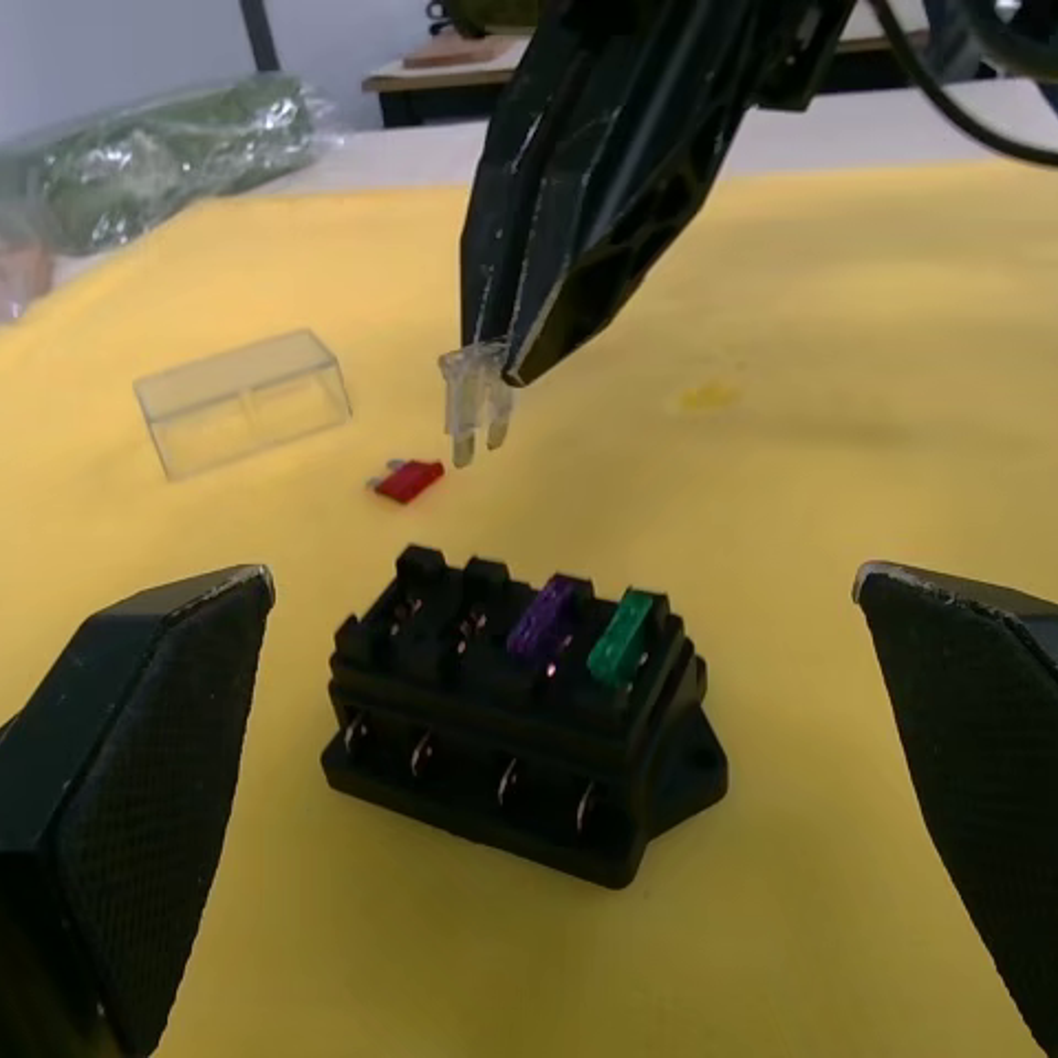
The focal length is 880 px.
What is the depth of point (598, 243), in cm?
11.0
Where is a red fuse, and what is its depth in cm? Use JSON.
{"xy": [411, 479], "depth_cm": 26.1}
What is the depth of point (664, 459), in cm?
25.3
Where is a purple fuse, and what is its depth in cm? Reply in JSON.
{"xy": [545, 620], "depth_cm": 15.5}
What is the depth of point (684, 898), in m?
0.144
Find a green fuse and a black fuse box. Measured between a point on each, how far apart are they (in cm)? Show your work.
Green fuse: pixel (624, 638), depth ≈ 14.9 cm
Black fuse box: pixel (519, 719), depth ≈ 14.8 cm
Gap in the image plane ≈ 2.3 cm
Depth gap = 14.9 - 14.8 = 0.1 cm
Distance = √(gap in the image plane² + depth gap²) = √(2.3² + 0.1²) = 2.3 cm
